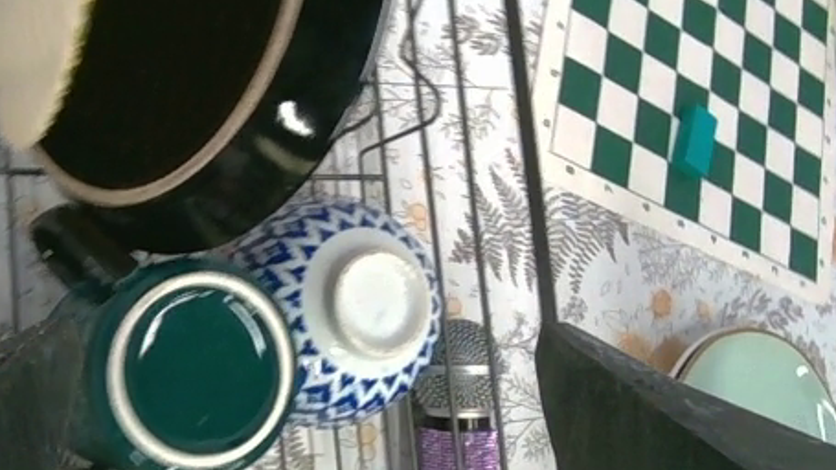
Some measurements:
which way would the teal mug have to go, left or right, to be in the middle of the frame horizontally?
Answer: Right.
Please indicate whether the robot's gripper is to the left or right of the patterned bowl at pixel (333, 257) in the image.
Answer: Left.
